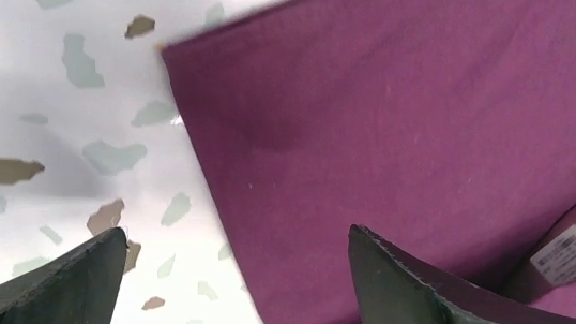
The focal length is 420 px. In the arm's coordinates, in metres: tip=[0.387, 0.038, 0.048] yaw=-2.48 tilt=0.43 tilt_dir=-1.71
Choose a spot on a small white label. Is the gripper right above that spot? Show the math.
Small white label: pixel (566, 260)
Where the gripper would land: (216, 184)
Offset right in the image ≈ 0.233 m
Offset up in the image ≈ -0.101 m
Image right, in the arm's axes = (cos(yaw), sin(yaw)) = (cos(-2.48), sin(-2.48)) = (-0.789, -0.614)
Image up, in the arm's axes = (-sin(yaw), cos(yaw)) = (0.614, -0.789)
Move = offset right · image right + offset up · image up = 0.233 · (-0.789, -0.614) + (-0.101) · (0.614, -0.789) = (-0.246, -0.063) m
Target = tip + move = (0.387, 0.038) + (-0.246, -0.063) = (0.141, -0.025) m
Distance to move = √((-0.246)² + (-0.063)²) = 0.254 m
Lined up (within 0.02 m)? 0.254 ≥ 0.02, so no
